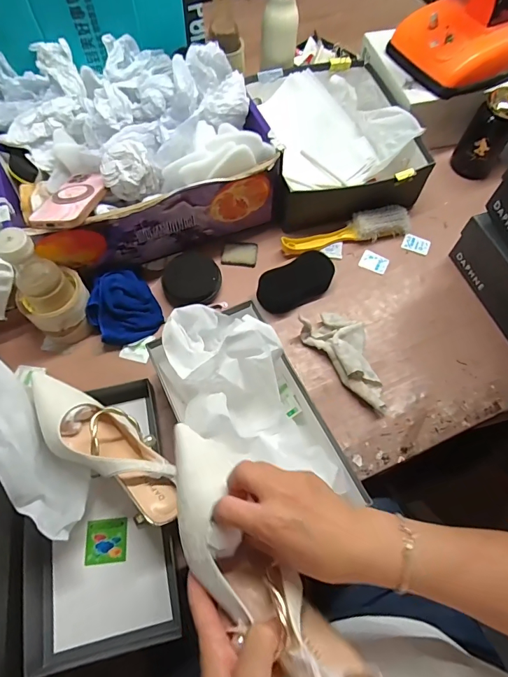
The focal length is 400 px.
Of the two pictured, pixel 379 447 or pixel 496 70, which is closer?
pixel 379 447

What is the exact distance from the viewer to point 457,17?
26.77 inches

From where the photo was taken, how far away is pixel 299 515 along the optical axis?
1.012ft

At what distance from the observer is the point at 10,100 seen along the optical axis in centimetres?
62.1

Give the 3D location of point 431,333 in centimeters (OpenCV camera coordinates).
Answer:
(27.7, -0.8, 63.0)

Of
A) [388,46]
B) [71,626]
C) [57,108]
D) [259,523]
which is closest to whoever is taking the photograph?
[259,523]

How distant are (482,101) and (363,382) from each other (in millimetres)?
530

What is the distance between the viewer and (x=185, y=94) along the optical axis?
570 mm

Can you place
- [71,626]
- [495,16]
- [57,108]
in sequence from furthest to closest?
[495,16], [57,108], [71,626]

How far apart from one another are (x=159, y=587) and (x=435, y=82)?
0.882 m

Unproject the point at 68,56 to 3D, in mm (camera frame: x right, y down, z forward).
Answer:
(-279, -423, 606)

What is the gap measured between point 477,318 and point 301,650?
21.57 inches

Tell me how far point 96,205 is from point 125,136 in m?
0.110

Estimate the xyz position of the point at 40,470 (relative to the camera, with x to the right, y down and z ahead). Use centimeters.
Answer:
(-24.5, 15.2, 46.4)

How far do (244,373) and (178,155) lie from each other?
12.66 inches

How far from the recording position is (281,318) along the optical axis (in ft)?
2.120

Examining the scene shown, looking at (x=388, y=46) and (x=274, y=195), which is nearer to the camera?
(x=274, y=195)

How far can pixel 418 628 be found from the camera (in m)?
0.429

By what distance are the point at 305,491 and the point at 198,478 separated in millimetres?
97

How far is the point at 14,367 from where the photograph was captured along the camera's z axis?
1.965 ft

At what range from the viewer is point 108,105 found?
0.568 metres

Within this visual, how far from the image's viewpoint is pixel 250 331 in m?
0.481

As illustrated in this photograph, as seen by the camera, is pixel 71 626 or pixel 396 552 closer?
pixel 396 552
